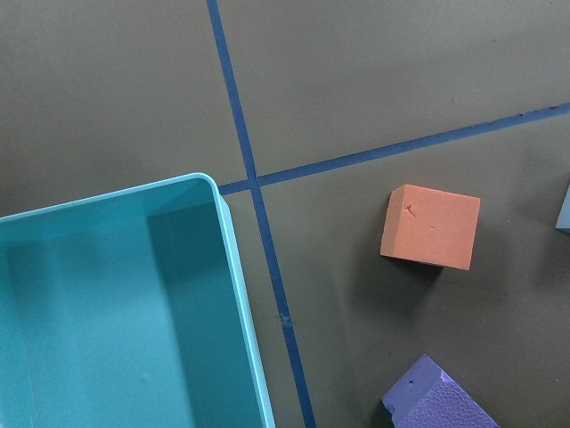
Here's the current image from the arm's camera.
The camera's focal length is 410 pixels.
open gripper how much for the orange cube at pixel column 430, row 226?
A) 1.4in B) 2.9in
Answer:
B
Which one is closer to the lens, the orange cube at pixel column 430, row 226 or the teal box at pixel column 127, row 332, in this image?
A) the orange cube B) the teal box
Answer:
A
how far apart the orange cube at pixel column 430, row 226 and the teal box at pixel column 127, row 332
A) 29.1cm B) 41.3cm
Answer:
A
